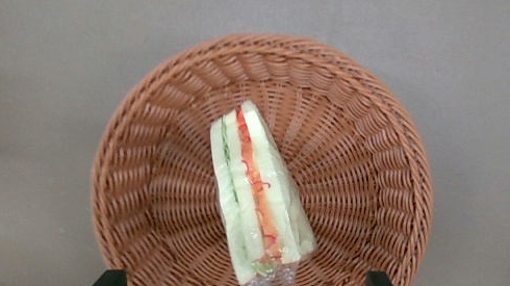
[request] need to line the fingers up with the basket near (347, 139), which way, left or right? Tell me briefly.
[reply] Right, judging by the image.
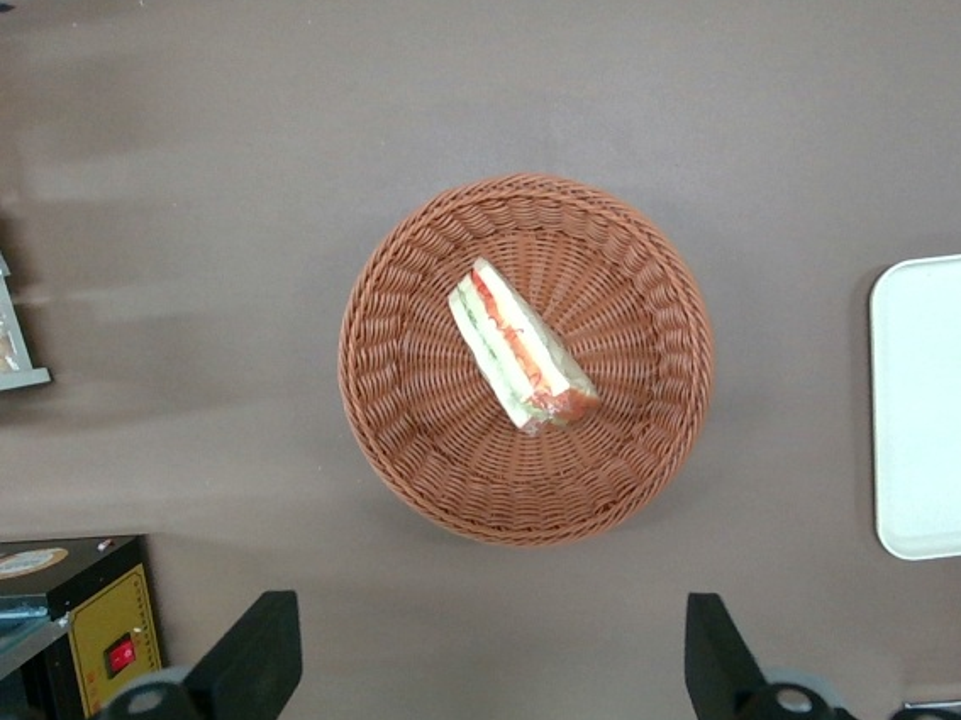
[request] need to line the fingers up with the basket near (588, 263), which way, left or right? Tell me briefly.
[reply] Right, judging by the image.
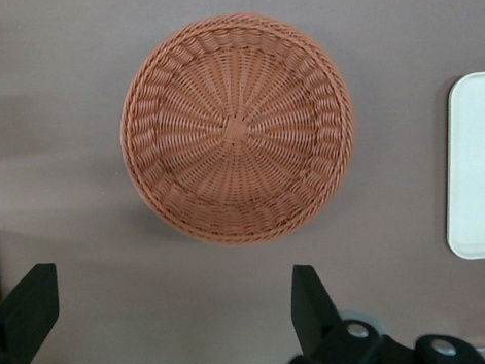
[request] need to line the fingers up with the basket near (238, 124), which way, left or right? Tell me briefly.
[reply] Right, judging by the image.
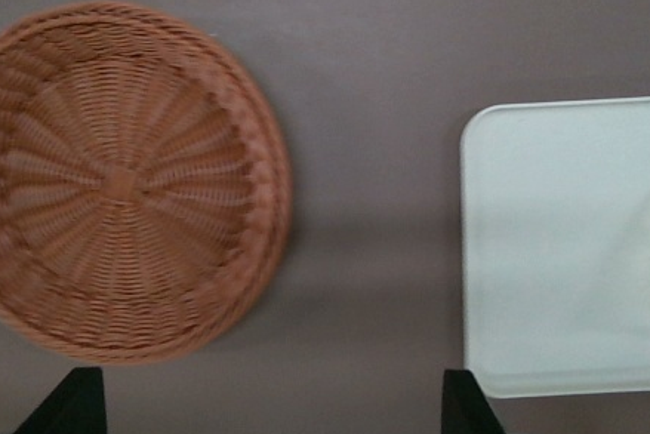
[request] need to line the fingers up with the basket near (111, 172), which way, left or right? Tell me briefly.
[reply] Left, judging by the image.
